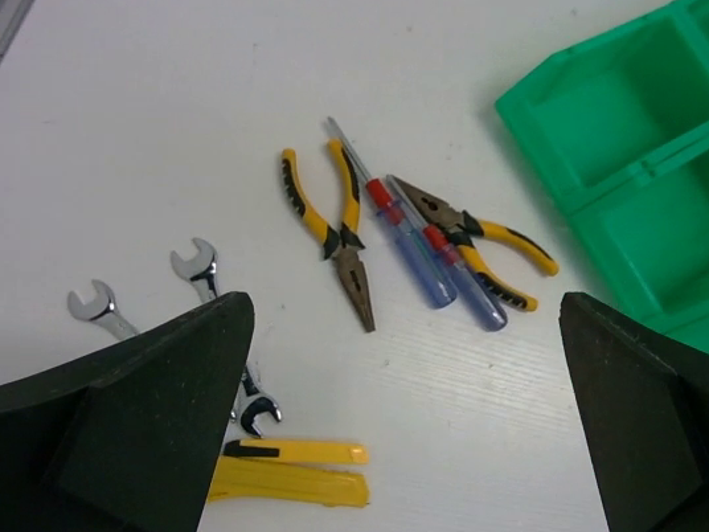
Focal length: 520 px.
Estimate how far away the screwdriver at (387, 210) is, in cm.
44.4
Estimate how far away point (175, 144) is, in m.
0.413
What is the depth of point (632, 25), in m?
0.443
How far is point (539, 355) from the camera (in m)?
0.431
